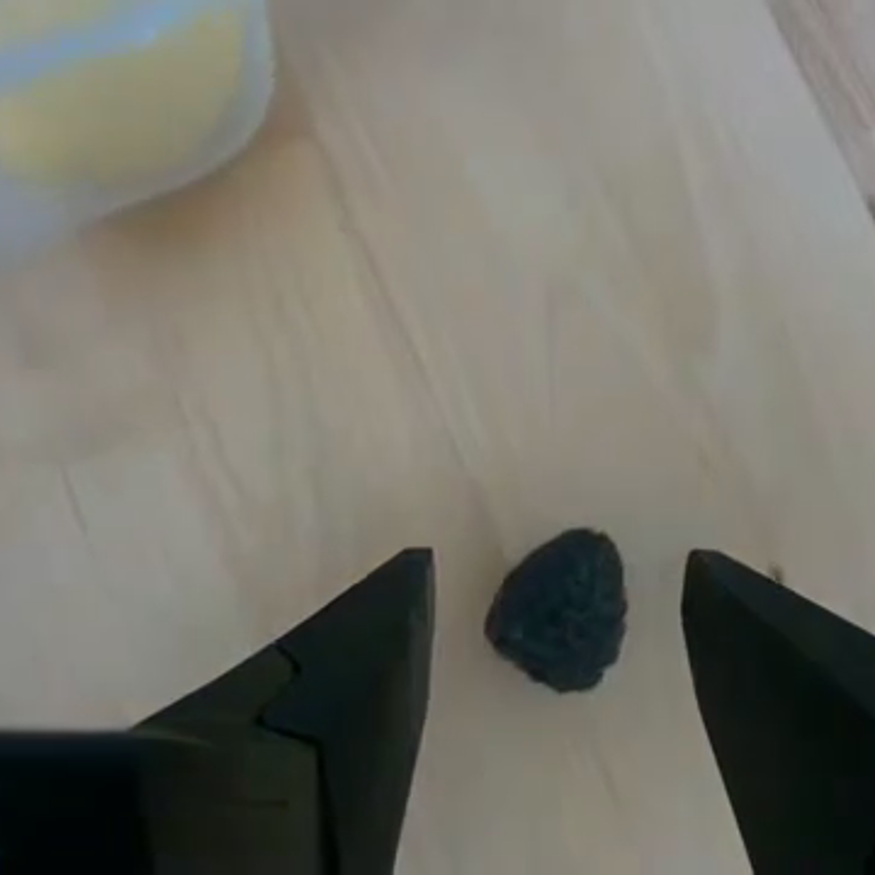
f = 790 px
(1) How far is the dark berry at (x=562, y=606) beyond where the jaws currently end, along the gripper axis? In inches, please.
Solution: 0.8
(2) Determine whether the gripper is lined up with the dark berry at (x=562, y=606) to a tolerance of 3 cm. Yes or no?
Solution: Yes.
